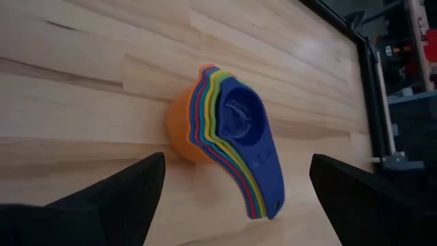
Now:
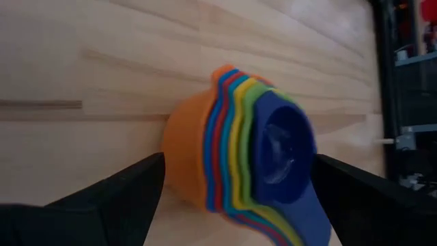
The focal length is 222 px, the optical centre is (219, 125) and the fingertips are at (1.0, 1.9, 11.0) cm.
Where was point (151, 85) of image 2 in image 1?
[165, 79]
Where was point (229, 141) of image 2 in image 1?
[204, 102]
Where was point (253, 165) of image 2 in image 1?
[218, 116]
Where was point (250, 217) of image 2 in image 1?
[216, 150]
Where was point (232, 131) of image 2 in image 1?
[206, 97]
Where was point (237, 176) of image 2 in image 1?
[208, 122]
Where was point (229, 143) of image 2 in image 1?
[204, 103]
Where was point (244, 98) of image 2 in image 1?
[215, 79]
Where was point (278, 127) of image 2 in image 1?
[240, 103]
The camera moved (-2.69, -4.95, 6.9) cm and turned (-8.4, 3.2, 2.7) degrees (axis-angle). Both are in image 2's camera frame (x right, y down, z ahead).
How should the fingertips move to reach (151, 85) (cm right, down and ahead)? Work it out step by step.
Same point in image 1: (165, 79)
Lens distortion: small
With the camera's turn undone = (165, 79) rotated by (8.4, -3.2, -2.7) degrees = (146, 46)
Shift in y = 46 - 85 = -39 px
Pixels from centre = 46 - 125 = -79 px
Depth = (focal length * move down - pixels from centre * move ahead) / shift = (222 * (-4.95) - (-79) * 6.9) / (-39) = (-1098.9 - (-545.1)) / (-39) = -553.8 / (-39) = 14.2 cm
Right of the camera = (x - centre x) * depth / focal length = (151 - 219) * 14.2 / 222 = -4.3 cm
Down from the camera = (y - centre y) * depth / focal length = (85 - 125) * 14.2 / 222 = -2.6 cm
From the fingertips = (right, down, depth) - fingertips = (-4.3, -2.6, 14.2) - (1.0, 1.9, 11.0) = (-5.3, -4.5, 3.2) cm
Between the fingers? no
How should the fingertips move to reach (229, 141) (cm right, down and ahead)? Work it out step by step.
Same point in image 1: (204, 102)
Lens distortion: small
With the camera's turn undone = (204, 102) rotated by (8.4, -3.2, -2.7) degrees = (189, 69)
Shift in y = 69 - 141 = -72 px
Pixels from centre = 69 - 125 = -56 px
Depth = (focal length * move down - pixels from centre * move ahead) / shift = (222 * (-4.95) - (-56) * 6.9) / (-72) = (-1098.9 - (-386.4)) / (-72) = -712.5 / (-72) = 9.9 cm
Right of the camera = (x - centre x) * depth / focal length = (229 - 219) * 9.9 / 222 = 0.4 cm
Down from the camera = (y - centre y) * depth / focal length = (141 - 125) * 9.9 / 222 = 0.7 cm
From the fingertips = (right, down, depth) - fingertips = (0.4, 0.7, 9.9) - (1.0, 1.9, 11.0) = (-0.6, -1.2, -1.1) cm
Between the fingers? maybe
